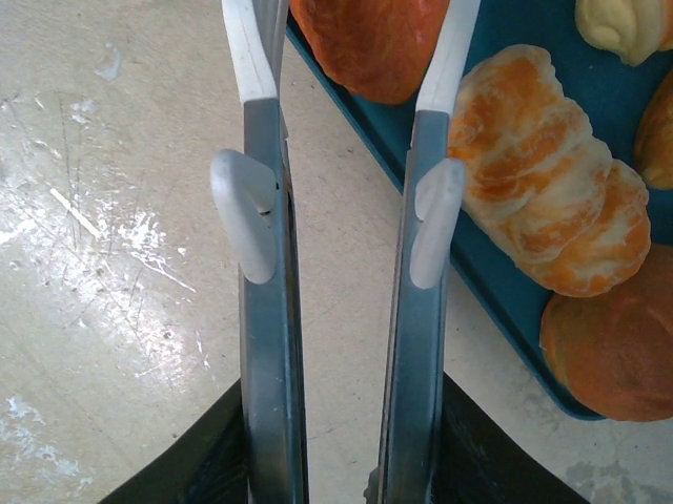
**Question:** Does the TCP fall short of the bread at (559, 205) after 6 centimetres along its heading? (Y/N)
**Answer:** Y

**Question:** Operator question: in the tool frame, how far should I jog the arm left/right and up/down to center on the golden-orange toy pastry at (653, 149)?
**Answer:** Shift 147 millimetres to the right and 26 millimetres up.

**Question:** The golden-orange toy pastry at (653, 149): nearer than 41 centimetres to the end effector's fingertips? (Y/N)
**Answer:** Y

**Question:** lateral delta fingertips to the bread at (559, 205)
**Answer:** Should be 84 millimetres to the right.

